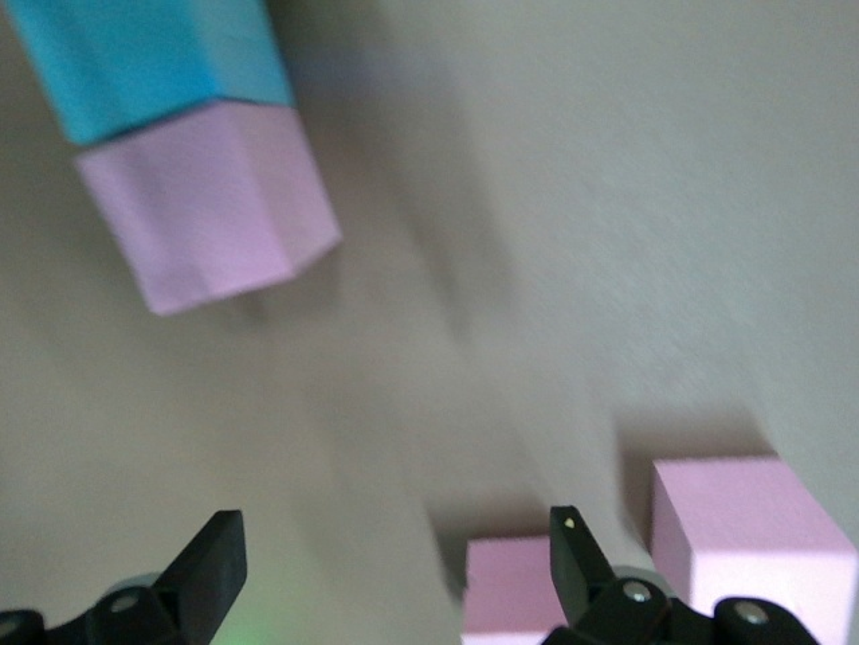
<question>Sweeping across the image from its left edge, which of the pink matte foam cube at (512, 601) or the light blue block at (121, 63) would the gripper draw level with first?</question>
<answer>the light blue block</answer>
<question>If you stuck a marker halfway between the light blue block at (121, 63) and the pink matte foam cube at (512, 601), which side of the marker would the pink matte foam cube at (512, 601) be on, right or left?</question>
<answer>right</answer>
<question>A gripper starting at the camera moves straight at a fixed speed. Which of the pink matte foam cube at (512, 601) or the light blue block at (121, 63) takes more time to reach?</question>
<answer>the pink matte foam cube</answer>
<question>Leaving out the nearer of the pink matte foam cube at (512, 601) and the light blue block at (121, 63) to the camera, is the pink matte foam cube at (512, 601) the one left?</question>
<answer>yes</answer>
